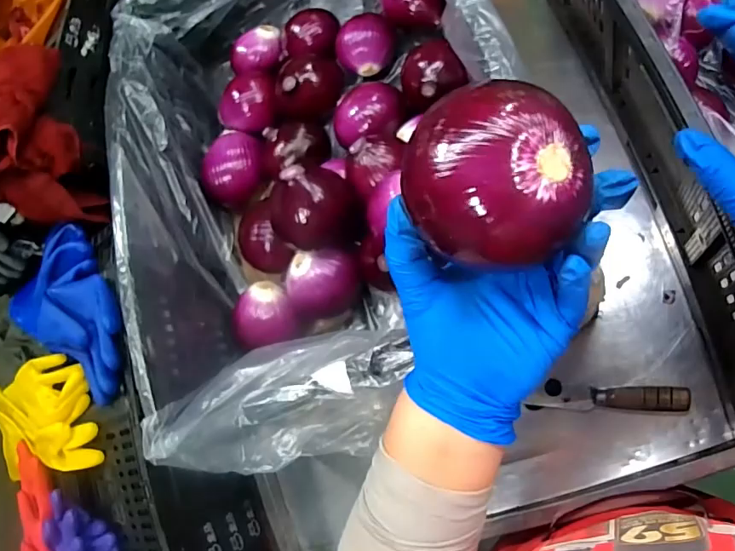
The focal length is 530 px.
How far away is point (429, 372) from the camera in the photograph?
0.283 meters

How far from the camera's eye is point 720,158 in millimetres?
198

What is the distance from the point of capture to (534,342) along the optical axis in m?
0.268

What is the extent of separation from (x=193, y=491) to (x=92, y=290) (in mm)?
252

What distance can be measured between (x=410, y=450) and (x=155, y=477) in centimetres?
34.8

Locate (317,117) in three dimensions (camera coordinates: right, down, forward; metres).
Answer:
(-0.069, -0.192, 0.623)

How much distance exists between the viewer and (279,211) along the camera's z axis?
0.504 metres

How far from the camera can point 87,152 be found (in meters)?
0.551

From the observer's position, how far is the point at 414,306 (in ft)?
0.890

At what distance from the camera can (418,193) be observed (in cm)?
22.9

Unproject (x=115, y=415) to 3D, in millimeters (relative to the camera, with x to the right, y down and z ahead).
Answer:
(-294, 140, 533)

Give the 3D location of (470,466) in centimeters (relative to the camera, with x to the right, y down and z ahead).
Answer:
(5.8, 11.1, 28.8)

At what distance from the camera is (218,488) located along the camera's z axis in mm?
578

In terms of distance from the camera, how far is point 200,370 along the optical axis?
524mm
